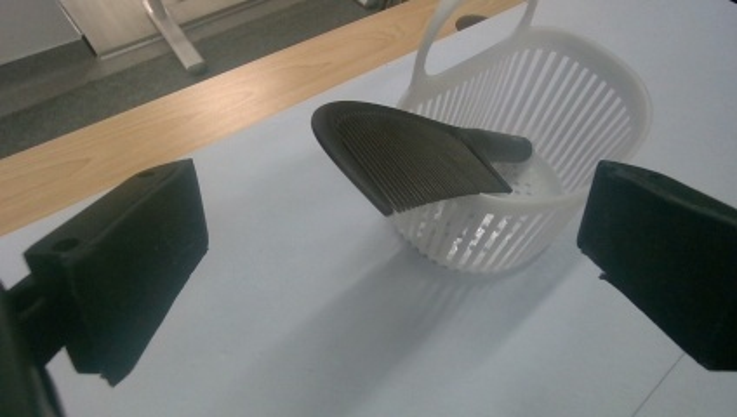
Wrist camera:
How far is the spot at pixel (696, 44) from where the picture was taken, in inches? About 14.9 in
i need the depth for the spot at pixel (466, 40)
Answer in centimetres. About 36.5 cm
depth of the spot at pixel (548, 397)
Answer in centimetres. About 19.9 cm
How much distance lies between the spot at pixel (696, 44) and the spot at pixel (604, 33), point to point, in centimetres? About 9.0 cm
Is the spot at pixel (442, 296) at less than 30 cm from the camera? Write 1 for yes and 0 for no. 1
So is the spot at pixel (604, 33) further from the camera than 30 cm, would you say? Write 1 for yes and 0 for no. 1
